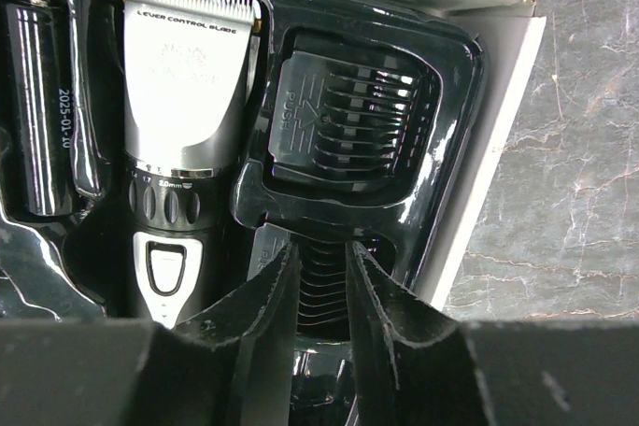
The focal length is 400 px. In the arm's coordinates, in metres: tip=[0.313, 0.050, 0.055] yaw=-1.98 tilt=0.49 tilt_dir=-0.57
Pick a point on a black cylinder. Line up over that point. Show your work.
Black cylinder: at (37, 20)
Spot straight below the gripper: (322, 249)
Error right in the image ≈ -0.078 m
Error up in the image ≈ 0.079 m
Image right, in the arm's axes = (cos(yaw), sin(yaw)) = (cos(-1.98), sin(-1.98)) = (-0.398, -0.917)
Image up, in the arm's axes = (-sin(yaw), cos(yaw)) = (0.917, -0.398)
Move = error right · image right + error up · image up = -0.078 · (-0.398, -0.917) + 0.079 · (0.917, -0.398) = (0.103, 0.040) m
Target = tip + move = (0.313, 0.050) + (0.103, 0.040) = (0.416, 0.090) m
Length of the move = √(0.103² + 0.040²) = 0.110 m
Lined up before moving (within 0.02 m)? 0.110 ≥ 0.02, so no
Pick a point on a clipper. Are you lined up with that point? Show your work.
Clipper: at (189, 17)
Spot straight below the gripper: (322, 249)
Error right in the image ≈ -0.040 m
Error up in the image ≈ 0.079 m
Image right, in the arm's axes = (cos(yaw), sin(yaw)) = (cos(-1.98), sin(-1.98)) = (-0.398, -0.917)
Image up, in the arm's axes = (-sin(yaw), cos(yaw)) = (0.917, -0.398)
Move = error right · image right + error up · image up = -0.040 · (-0.398, -0.917) + 0.079 · (0.917, -0.398) = (0.088, 0.005) m
Target = tip + move = (0.313, 0.050) + (0.088, 0.005) = (0.401, 0.055) m
Length of the move = √(0.088² + 0.005²) = 0.088 m
Lined up (within 0.02 m)? 0.088 ≥ 0.02, so no
